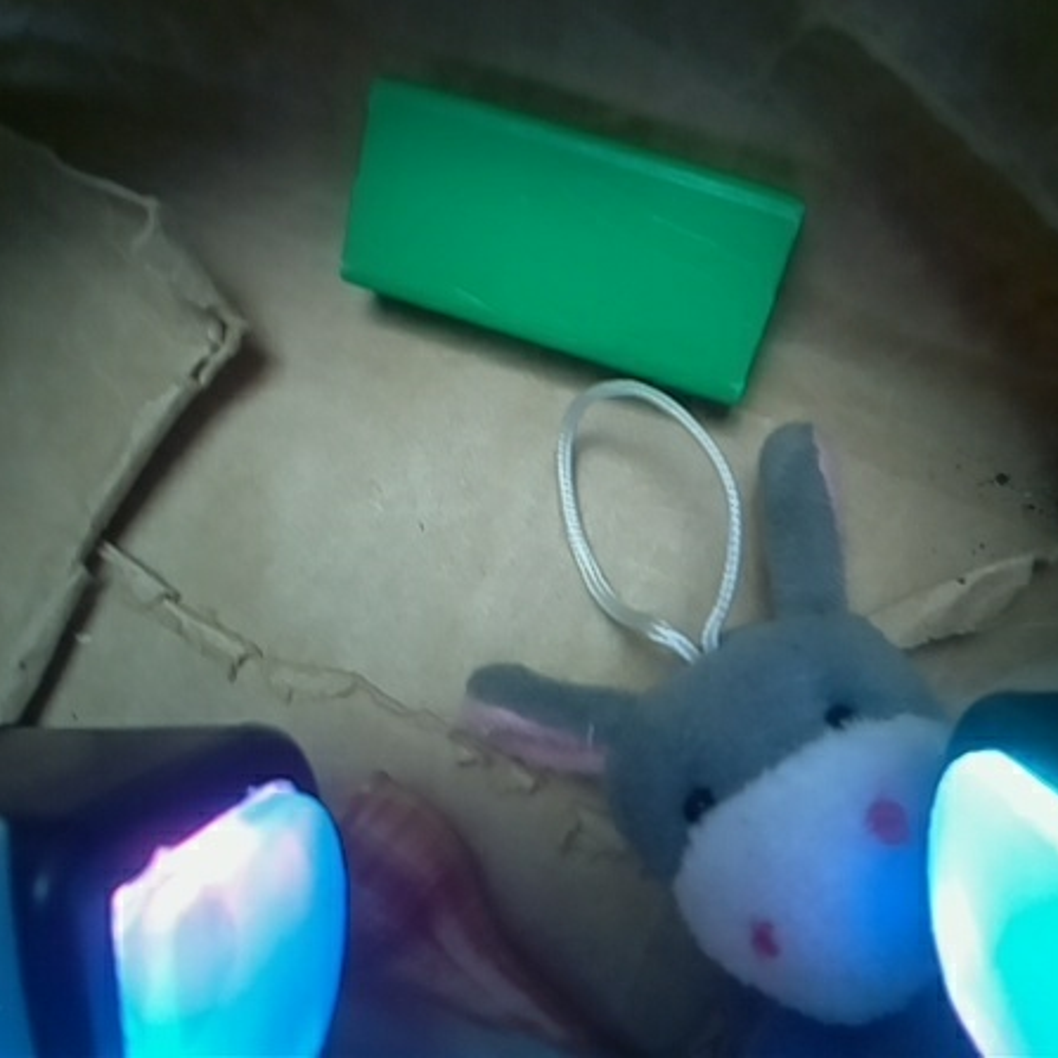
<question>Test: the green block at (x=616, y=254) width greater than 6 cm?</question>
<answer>No</answer>
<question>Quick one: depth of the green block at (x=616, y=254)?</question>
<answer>10.5 cm</answer>
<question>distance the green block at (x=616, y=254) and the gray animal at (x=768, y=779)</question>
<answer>6.9 cm</answer>
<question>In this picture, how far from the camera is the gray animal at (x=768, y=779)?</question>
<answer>7.5 cm</answer>
